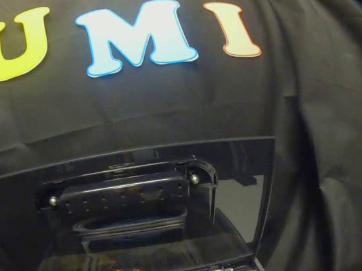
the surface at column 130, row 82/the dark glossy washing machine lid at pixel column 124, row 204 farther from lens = the surface at column 130, row 82
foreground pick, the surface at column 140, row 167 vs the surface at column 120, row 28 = the surface at column 140, row 167
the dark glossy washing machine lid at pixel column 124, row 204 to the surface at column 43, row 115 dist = 59.4 cm
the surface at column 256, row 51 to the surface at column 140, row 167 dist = 80.2 cm
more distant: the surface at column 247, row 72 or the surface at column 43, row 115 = the surface at column 247, row 72
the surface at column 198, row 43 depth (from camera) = 72.0 cm
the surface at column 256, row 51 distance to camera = 79.0 cm
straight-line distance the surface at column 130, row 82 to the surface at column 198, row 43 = 29.1 cm
